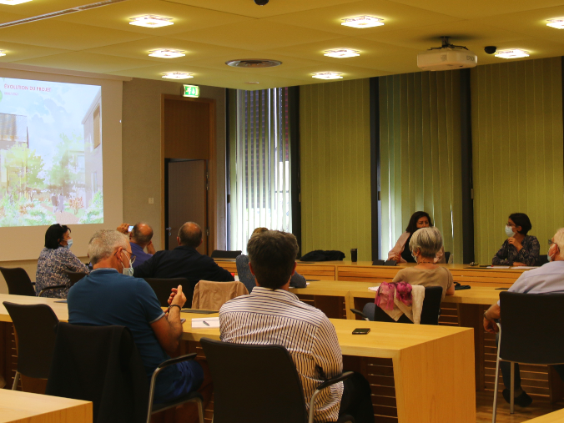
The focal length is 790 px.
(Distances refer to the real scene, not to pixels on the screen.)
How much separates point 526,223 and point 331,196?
4066mm

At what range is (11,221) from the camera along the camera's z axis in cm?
938

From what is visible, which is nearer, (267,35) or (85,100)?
(267,35)

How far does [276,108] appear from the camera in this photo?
1138cm

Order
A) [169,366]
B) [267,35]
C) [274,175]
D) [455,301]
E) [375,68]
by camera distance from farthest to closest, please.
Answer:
1. [274,175]
2. [375,68]
3. [267,35]
4. [455,301]
5. [169,366]

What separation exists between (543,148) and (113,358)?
7198mm

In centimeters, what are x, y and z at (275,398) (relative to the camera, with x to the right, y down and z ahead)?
(-2, 68, 284)

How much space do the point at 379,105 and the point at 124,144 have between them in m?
3.46

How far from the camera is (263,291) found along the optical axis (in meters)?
3.05

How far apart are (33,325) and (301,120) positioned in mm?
7644

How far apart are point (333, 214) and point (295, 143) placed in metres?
1.17

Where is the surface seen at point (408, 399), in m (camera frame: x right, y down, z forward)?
(0.50, 0.74, 3.13)

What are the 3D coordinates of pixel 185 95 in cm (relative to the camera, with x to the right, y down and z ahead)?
(-138, -165, 1118)

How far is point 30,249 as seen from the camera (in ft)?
31.4

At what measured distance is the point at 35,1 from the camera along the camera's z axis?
5.71 meters

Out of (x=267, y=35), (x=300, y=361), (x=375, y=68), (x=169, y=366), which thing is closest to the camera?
(x=300, y=361)

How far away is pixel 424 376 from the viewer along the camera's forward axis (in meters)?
3.25

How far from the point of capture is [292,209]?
36.8 feet

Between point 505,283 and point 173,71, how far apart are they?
459 centimetres

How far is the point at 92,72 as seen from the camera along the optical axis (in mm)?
9394

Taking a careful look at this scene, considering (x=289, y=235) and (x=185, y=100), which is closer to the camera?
(x=289, y=235)

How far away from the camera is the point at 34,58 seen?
27.1 ft

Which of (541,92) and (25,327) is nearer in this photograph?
(25,327)
